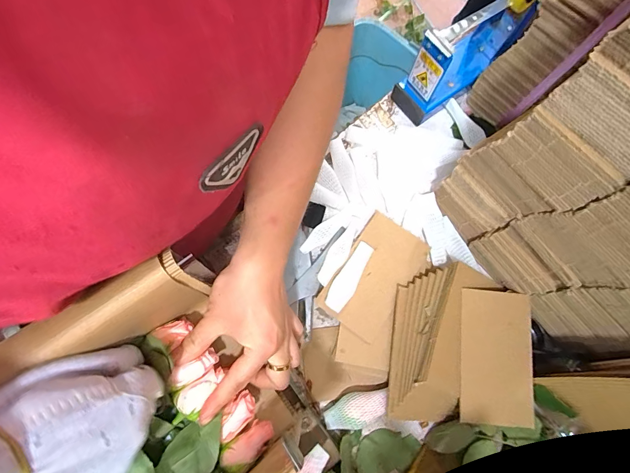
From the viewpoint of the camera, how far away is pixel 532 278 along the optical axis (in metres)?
0.36

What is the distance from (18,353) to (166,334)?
96 mm

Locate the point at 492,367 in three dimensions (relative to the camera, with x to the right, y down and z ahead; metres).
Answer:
(0.192, 0.142, 0.366)

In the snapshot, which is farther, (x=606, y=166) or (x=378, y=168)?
(x=378, y=168)

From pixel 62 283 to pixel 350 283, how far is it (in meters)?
0.28

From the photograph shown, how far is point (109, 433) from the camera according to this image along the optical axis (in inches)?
7.97

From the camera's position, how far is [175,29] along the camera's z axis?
4.36 inches

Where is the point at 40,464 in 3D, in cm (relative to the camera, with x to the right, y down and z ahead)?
(-14.3, 11.9, 17.7)

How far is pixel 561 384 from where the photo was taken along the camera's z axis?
338 mm

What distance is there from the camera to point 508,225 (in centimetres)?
34.8

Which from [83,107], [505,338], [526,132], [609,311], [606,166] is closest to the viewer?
[83,107]

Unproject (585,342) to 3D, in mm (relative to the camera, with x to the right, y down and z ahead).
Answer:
(280, 109, 350)

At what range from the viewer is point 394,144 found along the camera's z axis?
1.511 feet

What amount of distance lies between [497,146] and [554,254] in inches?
4.64

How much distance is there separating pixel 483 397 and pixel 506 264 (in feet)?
0.48

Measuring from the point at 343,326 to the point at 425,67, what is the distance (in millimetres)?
320

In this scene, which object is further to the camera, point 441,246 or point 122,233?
point 441,246

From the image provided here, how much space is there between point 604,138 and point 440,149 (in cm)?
24.0

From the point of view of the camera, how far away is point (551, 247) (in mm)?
314

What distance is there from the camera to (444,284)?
0.39 metres

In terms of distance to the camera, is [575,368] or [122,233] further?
[575,368]

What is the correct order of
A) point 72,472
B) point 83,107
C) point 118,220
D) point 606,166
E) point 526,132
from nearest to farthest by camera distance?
point 83,107, point 118,220, point 72,472, point 606,166, point 526,132

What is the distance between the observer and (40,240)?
0.398ft
